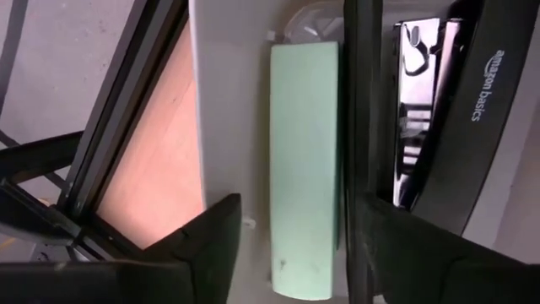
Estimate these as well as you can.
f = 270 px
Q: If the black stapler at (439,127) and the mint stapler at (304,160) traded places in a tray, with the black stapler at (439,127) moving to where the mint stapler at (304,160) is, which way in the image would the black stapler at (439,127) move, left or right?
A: left
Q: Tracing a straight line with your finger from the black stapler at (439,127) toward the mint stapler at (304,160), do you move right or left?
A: left
